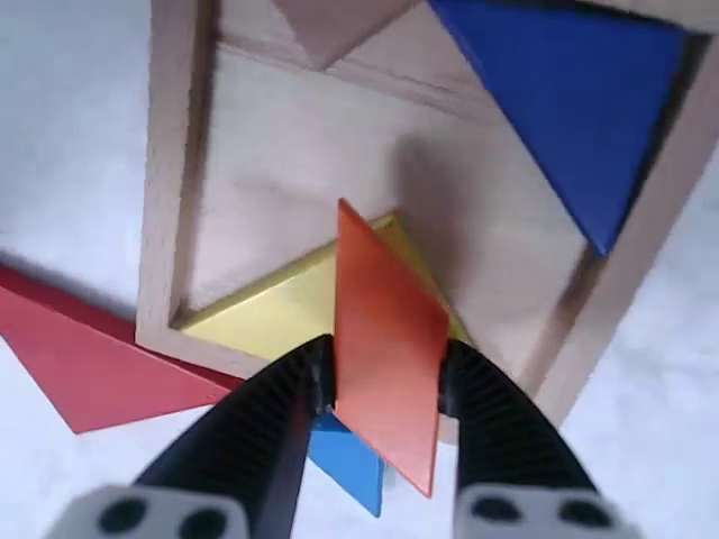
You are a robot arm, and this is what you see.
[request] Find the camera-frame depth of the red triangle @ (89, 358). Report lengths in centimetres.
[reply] It's 14.9 centimetres away.
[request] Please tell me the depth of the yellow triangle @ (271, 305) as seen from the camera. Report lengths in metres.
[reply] Somewhere near 0.135 metres.
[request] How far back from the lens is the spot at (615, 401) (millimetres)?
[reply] That's 145 millimetres.
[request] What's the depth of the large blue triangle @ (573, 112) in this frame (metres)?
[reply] I'd say 0.105 metres.
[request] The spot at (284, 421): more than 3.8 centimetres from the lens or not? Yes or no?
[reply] Yes.
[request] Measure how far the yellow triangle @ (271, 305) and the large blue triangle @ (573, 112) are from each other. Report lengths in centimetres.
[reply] Around 8.6 centimetres, point to point.
